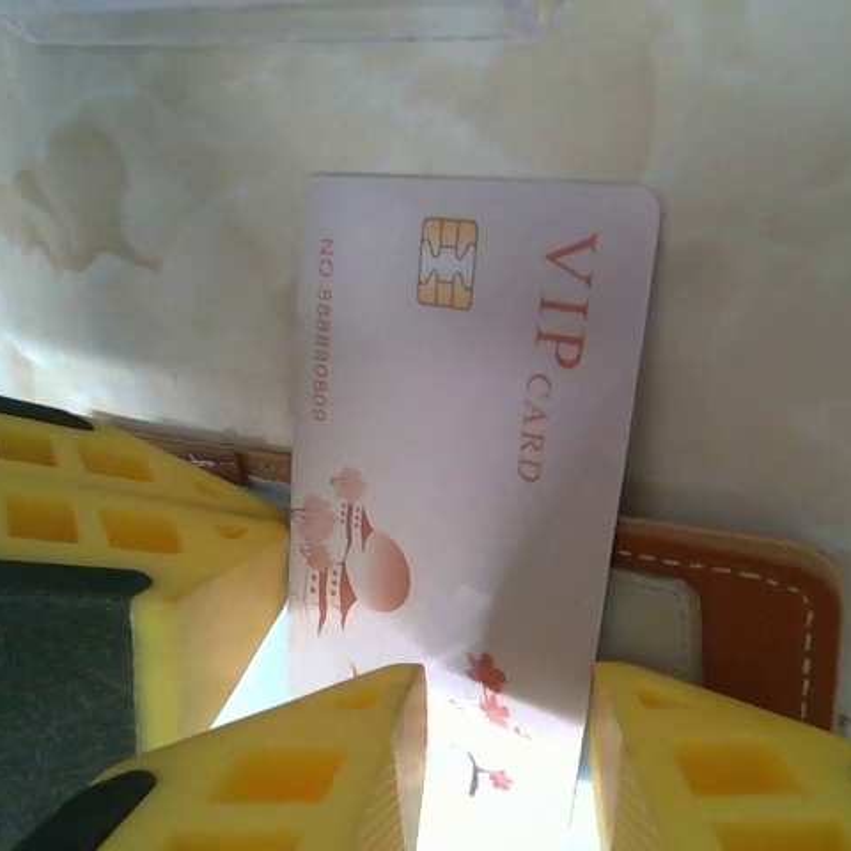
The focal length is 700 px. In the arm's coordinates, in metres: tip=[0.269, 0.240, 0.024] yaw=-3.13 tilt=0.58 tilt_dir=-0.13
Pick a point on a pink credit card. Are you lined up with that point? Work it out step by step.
Pink credit card: pixel (474, 309)
Going straight down, the gripper lands at: (524, 678)
Gap right in the picture ~ -0.014 m
Gap up in the picture ~ 0.048 m
Picture right, in the arm's axes = (cos(yaw), sin(yaw)) = (cos(-3.13), sin(-3.13)) = (-1.000, -0.012)
Picture up, in the arm's axes = (-sin(yaw), cos(yaw)) = (0.012, -1.000)
Move = gap right * picture right + gap up * picture up = -0.014 * (-1.000, -0.012) + 0.048 * (0.012, -1.000) = (0.015, -0.048) m
New position = tip + move = (0.269, 0.240) + (0.015, -0.048) = (0.284, 0.192) m
Length of the move = sqrt(0.015**2 + (-0.048)**2) = 0.050 m
Lined up (within 0.02 m)? 0.050 >= 0.02, so no
